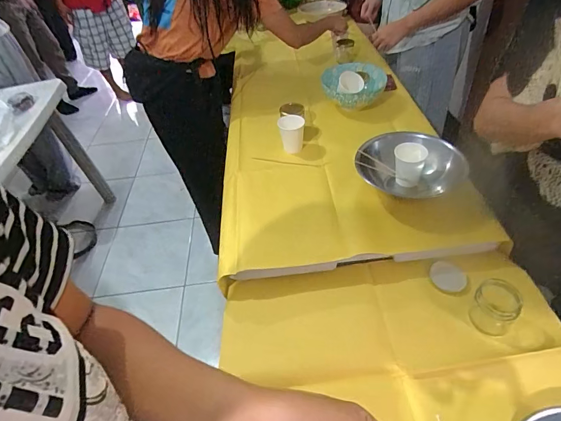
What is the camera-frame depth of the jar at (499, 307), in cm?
63.5
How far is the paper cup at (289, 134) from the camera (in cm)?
99.8
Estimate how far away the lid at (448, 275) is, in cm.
72.1
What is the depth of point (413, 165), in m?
0.828
